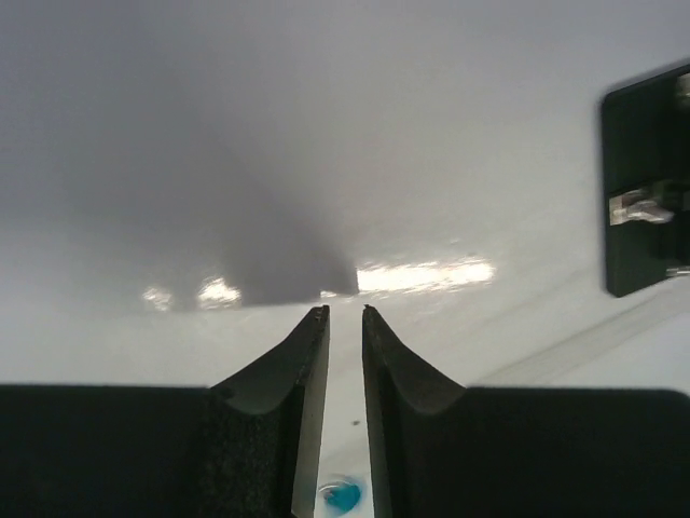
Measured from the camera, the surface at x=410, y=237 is 0.16 m away.
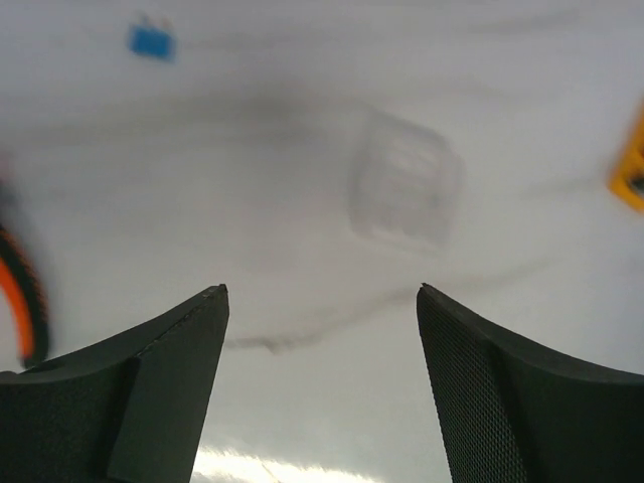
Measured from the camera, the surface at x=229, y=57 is 0.20 m away.
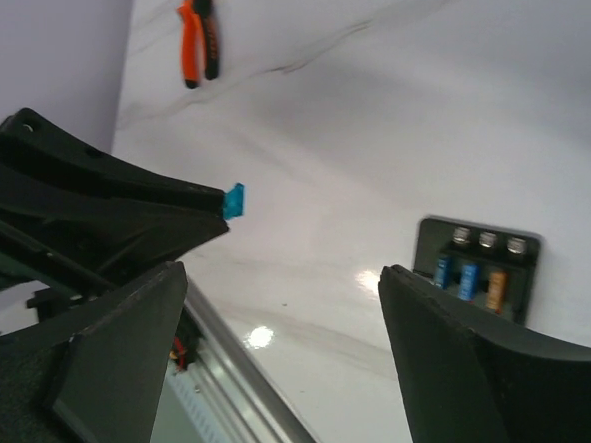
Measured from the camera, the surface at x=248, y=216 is 0.39 m away.
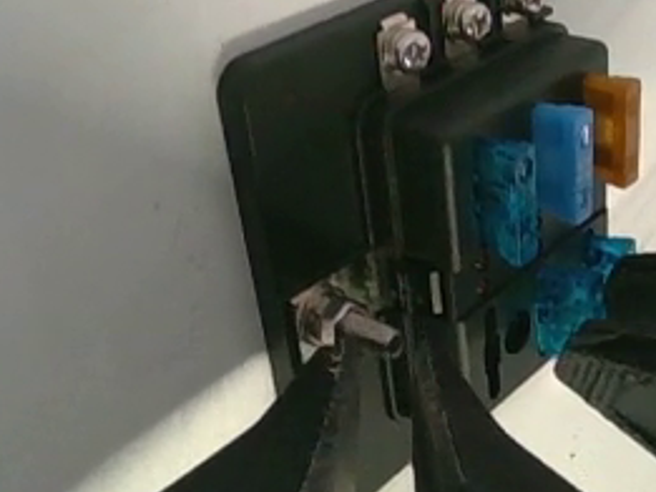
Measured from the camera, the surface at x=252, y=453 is 0.10 m away.
